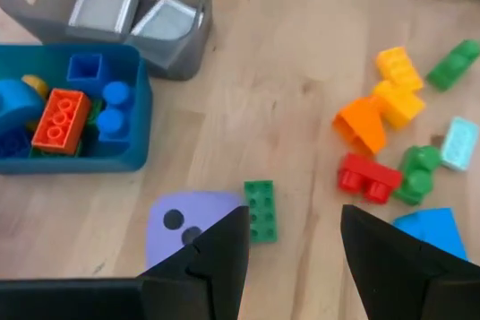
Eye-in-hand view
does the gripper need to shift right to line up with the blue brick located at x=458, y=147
Yes.

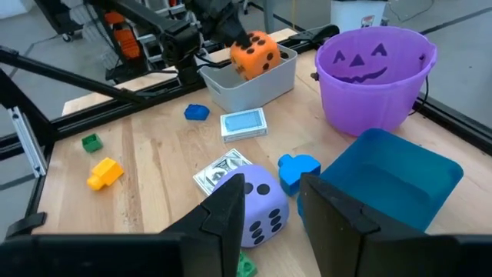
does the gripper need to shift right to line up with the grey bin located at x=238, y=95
No.

